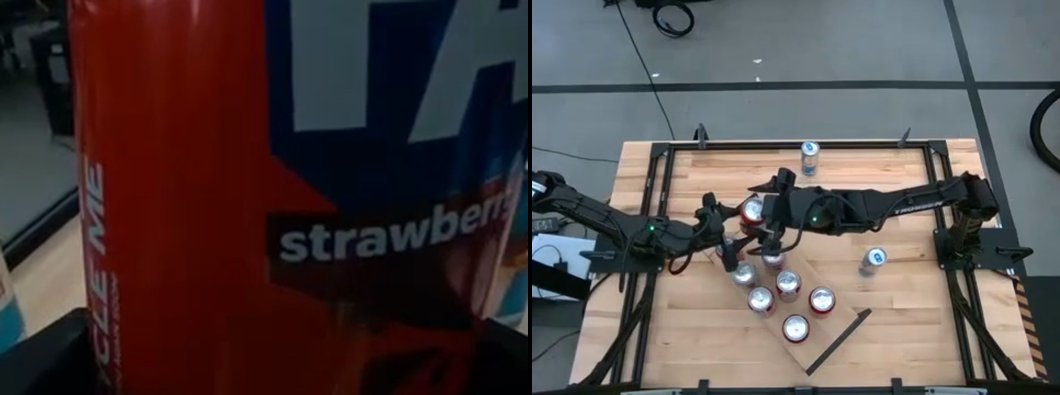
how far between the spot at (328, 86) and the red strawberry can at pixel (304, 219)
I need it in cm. 1.5 cm
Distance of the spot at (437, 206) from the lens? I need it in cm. 6.9 cm
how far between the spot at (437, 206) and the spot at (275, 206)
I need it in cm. 1.9 cm
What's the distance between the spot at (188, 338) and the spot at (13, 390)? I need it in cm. 2.3 cm
